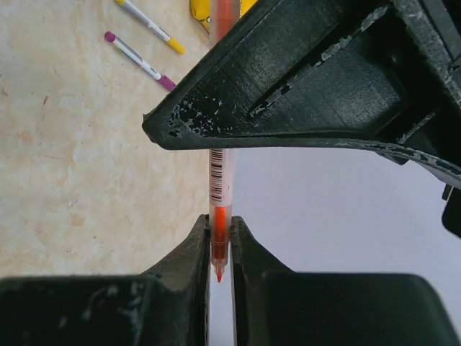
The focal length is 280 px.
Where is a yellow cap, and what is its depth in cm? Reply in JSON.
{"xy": [173, 43], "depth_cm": 42.6}
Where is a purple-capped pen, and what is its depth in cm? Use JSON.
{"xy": [127, 50], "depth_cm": 34.6}
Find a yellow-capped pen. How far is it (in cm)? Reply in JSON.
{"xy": [154, 27], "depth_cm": 38.1}
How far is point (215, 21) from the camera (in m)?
0.089
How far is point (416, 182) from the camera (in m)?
0.595
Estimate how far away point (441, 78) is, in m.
0.080
